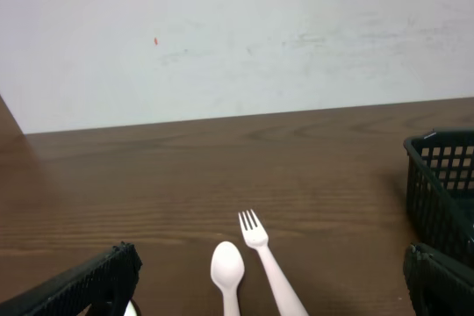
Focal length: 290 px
fingertips → the white spoon (mm): 202
the black basket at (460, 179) observed depth (mm): 324
sideways move to the black basket (mm; positive means right): 220
